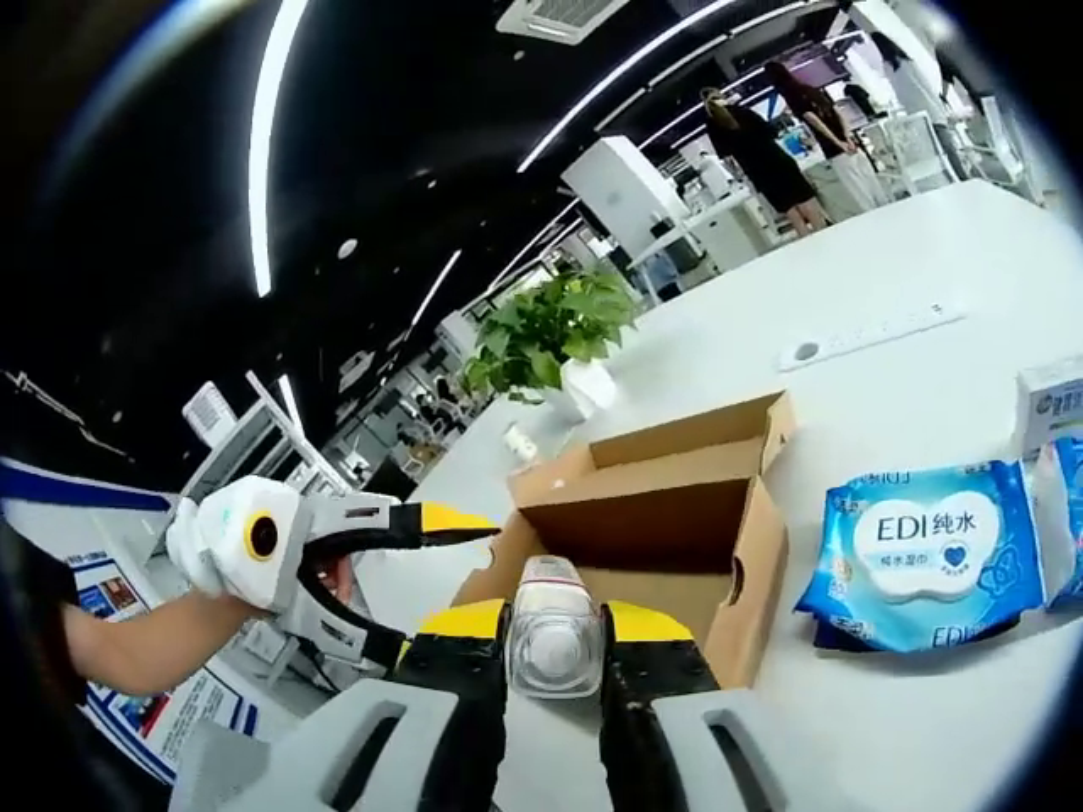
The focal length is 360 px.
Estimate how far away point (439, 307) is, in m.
5.596
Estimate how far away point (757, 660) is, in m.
0.173
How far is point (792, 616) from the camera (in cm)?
18.8
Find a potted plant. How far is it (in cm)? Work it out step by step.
Position in the image: (547, 337)
Opposite edges: (486, 318), (608, 348)
Apparent size = √((608 − 486)² + (348 − 318)²) = 126 px
Physical size ≈ 24.2 cm
Distance from the camera = focal length × physical size / apparent size = 360 × 24.2 / 126 = 69.1 cm
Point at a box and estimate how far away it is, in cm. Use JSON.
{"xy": [664, 515], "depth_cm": 28.0}
